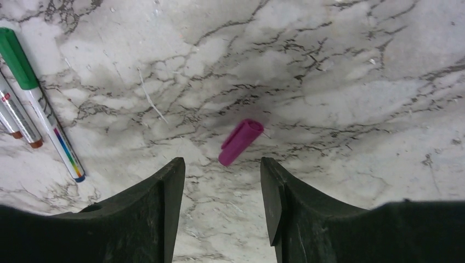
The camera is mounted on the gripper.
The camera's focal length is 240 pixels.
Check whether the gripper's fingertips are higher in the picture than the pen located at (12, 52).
No.
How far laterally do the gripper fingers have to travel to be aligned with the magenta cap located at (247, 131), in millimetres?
That's 15 millimetres to the right.
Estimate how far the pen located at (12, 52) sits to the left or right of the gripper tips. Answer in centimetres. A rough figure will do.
Something like 15 centimetres to the left.
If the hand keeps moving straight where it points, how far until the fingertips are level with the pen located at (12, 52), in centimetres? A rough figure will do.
7 centimetres ahead.
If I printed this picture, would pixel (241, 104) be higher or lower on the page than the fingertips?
In the picture, pixel (241, 104) appears higher than the fingertips.
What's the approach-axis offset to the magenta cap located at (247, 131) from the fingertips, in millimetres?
About 16 millimetres, forward only.
